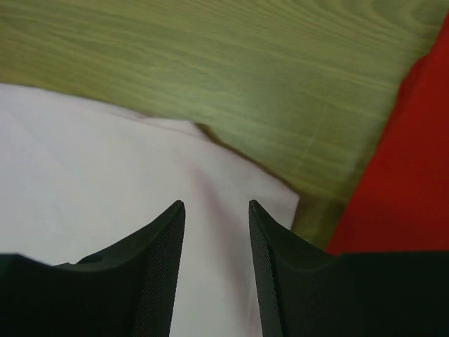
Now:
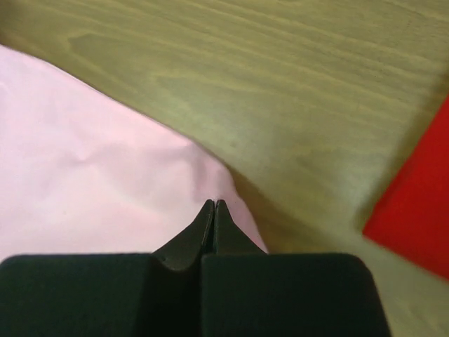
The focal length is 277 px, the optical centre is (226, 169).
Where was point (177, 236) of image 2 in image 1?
on the gripper
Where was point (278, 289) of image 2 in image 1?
on the gripper
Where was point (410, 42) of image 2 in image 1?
[326, 132]
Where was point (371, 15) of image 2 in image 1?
[289, 105]
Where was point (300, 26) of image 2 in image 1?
[228, 116]
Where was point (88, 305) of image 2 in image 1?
on the gripper
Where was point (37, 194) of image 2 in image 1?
hidden
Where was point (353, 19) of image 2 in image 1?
[273, 109]
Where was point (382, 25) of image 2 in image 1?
[300, 115]
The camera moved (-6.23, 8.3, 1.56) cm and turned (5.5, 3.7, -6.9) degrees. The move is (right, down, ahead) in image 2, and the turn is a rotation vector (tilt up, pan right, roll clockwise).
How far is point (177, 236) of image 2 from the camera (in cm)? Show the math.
Match in image 1: it moves with the camera, so can't triangulate
Estimated depth ≈ 9.6 cm
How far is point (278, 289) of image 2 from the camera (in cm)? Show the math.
Match in image 1: it moves with the camera, so can't triangulate
Estimated depth ≈ 3.1 cm
